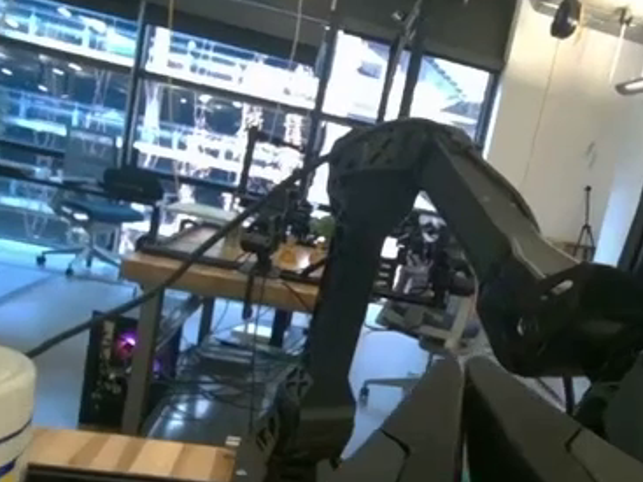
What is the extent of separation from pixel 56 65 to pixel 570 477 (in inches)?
189.43

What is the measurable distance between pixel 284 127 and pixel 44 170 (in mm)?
1656

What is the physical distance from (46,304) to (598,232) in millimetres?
3987

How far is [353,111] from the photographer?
4.407m

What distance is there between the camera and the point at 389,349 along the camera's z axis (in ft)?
11.698

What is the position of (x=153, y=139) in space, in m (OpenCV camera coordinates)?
(-1.184, -0.724, 4.385)

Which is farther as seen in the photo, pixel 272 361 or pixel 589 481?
pixel 272 361

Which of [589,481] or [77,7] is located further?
[77,7]

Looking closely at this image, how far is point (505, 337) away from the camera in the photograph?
29.7cm

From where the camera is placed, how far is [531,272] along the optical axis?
297 millimetres

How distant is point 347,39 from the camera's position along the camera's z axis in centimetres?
437.4

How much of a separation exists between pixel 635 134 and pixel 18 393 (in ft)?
16.025

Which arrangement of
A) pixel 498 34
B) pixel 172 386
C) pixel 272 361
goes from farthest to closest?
pixel 498 34, pixel 272 361, pixel 172 386

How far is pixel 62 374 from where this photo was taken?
283.1 centimetres

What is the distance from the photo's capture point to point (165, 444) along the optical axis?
2.432 feet

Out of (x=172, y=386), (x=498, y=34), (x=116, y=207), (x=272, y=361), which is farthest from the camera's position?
(x=498, y=34)

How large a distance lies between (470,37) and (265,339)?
9.699 ft

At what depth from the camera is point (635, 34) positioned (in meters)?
4.272

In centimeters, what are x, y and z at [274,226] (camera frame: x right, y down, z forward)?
(-15.4, -4.6, 202.3)

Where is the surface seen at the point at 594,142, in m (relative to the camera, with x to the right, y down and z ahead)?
(2.209, -0.803, 4.351)

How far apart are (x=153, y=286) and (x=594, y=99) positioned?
3.896 m

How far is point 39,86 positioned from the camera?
4340 mm

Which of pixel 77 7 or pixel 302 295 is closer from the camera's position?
pixel 302 295
